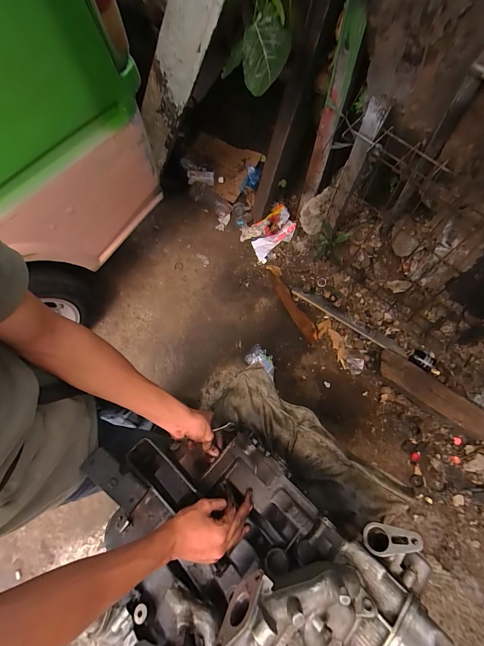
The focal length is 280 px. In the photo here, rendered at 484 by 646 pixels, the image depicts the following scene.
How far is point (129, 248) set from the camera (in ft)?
4.72

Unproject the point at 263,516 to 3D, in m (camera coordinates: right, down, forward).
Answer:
(0.037, 0.340, 0.491)

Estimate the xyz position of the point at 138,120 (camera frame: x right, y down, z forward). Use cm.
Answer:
(-31.5, -61.5, 84.7)

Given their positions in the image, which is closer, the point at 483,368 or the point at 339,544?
the point at 339,544

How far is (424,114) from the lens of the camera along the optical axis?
27.58 inches

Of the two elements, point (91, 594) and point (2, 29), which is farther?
point (2, 29)

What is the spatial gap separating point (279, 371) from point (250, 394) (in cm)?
58.6

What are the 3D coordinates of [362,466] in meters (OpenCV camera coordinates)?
(0.286, 0.340, 0.661)

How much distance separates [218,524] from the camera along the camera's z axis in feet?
1.38

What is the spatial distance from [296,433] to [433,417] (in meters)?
0.81

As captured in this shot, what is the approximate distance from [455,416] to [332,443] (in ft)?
2.31

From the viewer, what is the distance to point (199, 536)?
1.355 ft

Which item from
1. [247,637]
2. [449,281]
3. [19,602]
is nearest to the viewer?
[19,602]

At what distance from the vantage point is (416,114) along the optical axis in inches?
28.18

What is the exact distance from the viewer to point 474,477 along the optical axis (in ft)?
3.54

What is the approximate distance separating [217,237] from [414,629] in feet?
4.72

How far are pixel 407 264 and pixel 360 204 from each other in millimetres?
313

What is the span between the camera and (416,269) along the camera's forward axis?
105.8cm

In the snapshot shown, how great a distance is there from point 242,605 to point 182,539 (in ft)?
0.37

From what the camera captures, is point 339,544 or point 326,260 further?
point 326,260

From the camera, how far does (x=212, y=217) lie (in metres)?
1.50

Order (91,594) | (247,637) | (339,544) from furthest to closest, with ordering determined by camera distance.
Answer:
1. (339,544)
2. (247,637)
3. (91,594)

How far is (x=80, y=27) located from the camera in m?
0.65
